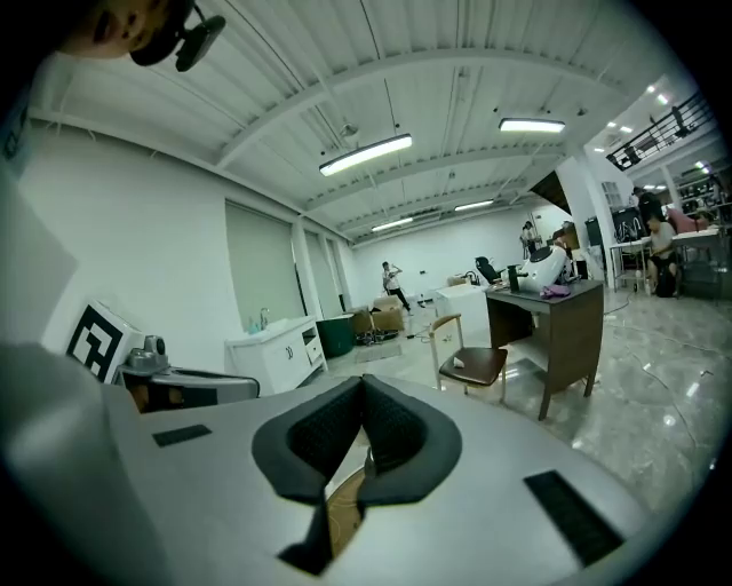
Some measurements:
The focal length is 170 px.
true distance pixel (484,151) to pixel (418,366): 3.6 meters.
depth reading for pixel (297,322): 2.0 meters.
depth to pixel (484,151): 2.2 meters.
